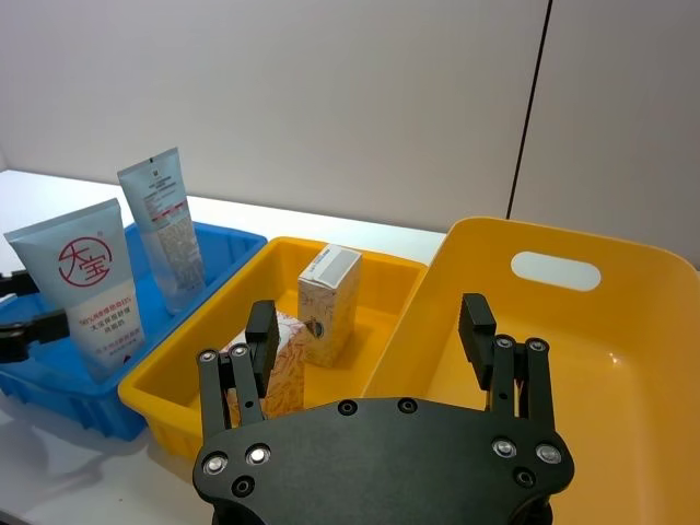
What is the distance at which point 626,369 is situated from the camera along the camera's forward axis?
1.304 feet

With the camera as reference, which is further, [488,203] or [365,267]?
[488,203]

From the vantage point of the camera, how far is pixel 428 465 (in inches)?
4.16

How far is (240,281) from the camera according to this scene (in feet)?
1.389

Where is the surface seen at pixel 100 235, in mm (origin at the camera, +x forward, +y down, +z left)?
(307, -18, 181)

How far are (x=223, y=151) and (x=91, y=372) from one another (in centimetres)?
42.0

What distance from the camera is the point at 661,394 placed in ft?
1.117

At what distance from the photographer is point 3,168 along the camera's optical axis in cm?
84.4

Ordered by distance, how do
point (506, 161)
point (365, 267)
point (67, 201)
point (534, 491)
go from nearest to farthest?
point (534, 491) < point (365, 267) < point (506, 161) < point (67, 201)

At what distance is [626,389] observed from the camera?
1.252ft

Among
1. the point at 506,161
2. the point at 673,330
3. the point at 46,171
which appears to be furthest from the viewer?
the point at 46,171

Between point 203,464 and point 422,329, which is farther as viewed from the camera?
point 422,329

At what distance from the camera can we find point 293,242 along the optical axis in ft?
1.563

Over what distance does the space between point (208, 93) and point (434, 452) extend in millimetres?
639

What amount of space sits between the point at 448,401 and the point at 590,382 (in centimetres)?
13.5

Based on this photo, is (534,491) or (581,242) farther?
(581,242)

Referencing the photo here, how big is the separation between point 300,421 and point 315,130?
0.541 metres

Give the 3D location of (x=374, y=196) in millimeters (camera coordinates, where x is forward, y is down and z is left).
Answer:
(636, -96, -33)

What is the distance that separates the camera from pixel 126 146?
2.402ft

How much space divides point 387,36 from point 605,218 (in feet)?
1.154

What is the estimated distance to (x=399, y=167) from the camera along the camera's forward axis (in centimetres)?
59.9

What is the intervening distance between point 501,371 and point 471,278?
318mm

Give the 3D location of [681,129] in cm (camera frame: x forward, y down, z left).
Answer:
(46.1, -14.3, -35.7)
